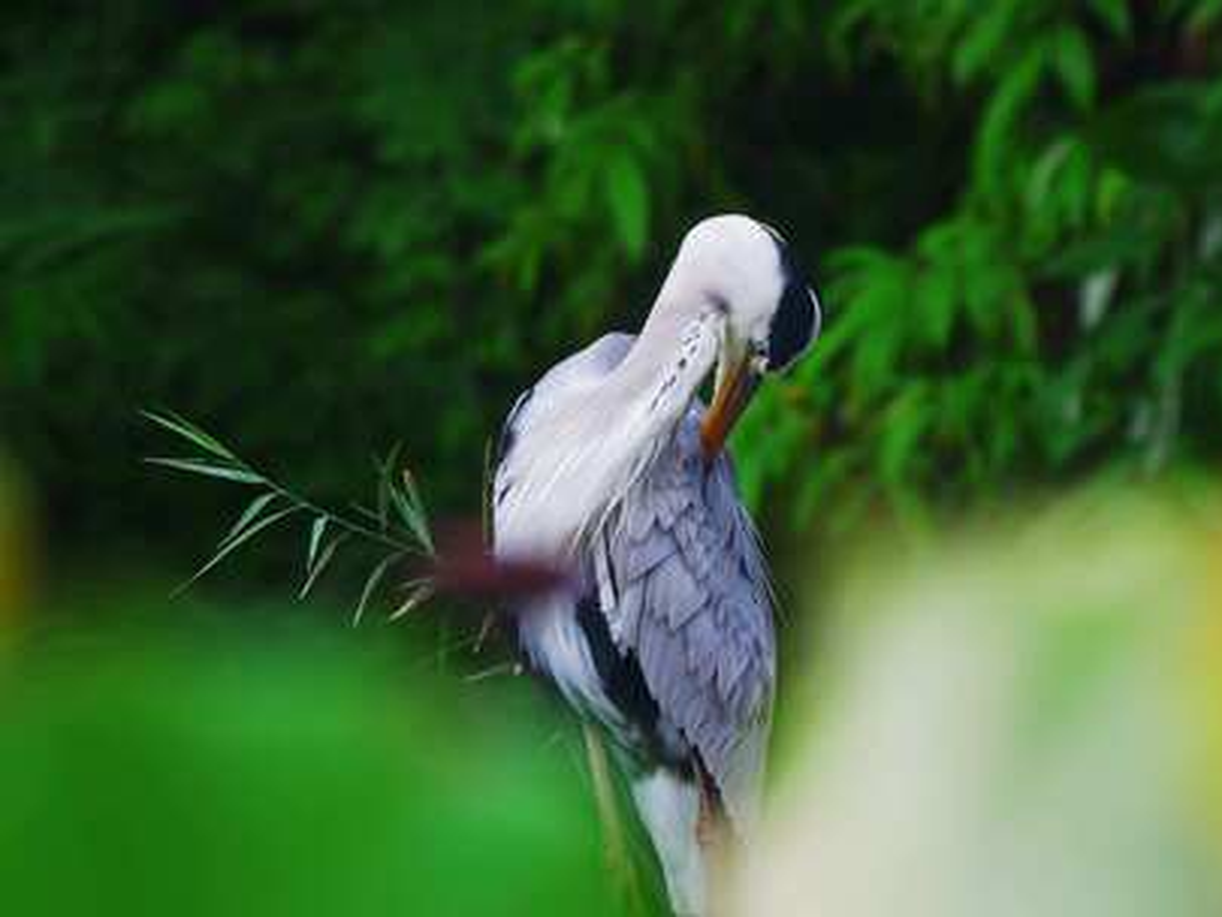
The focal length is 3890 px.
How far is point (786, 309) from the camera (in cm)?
372.1
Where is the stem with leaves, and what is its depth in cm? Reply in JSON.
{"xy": [324, 523], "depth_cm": 332.8}
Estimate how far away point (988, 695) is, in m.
1.602
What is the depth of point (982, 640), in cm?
161.3
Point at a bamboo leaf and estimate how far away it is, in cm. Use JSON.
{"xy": [209, 469], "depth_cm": 323.8}
